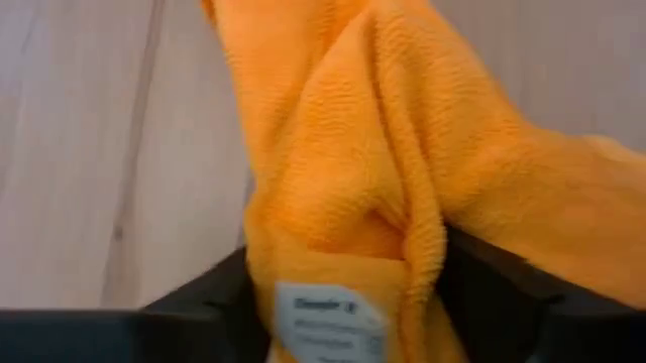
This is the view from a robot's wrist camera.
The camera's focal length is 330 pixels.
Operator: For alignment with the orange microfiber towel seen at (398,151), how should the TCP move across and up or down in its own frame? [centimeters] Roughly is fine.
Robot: 1 right / 3 up
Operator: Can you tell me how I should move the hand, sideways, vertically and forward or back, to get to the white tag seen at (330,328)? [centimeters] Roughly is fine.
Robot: 1 left / 0 down / 4 back
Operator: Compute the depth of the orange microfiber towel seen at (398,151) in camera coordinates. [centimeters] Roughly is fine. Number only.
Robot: 8
